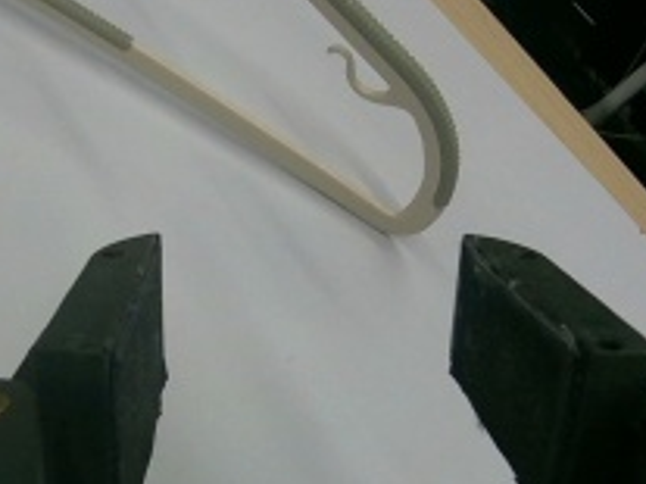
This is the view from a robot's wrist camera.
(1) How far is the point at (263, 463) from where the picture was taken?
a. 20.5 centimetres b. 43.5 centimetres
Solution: a
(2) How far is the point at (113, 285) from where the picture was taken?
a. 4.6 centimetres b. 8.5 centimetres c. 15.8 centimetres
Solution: b
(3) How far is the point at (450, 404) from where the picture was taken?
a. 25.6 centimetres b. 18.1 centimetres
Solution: a
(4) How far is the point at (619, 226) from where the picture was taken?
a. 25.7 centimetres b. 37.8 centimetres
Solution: b
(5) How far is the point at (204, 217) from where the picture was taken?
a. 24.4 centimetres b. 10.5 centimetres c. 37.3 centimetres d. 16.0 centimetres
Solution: a
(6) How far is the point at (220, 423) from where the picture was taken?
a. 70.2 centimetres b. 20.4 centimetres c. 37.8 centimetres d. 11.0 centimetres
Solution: b
